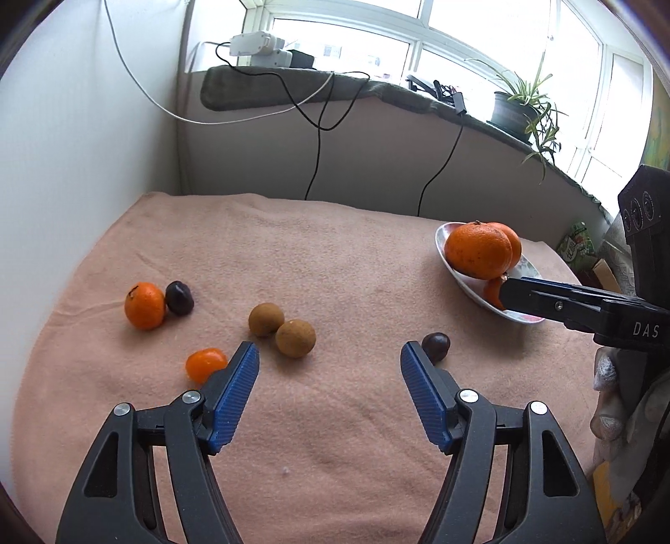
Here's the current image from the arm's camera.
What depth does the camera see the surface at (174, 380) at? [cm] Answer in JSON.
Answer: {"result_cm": 13.8}
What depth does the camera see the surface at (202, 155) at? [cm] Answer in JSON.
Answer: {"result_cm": 40.0}
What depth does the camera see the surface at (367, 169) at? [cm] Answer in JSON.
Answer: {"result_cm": 44.9}
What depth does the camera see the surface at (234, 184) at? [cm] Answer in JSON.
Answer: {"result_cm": 44.4}
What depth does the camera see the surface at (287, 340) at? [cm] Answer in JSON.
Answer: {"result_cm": 16.4}
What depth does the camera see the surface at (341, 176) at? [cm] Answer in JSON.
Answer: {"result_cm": 45.4}
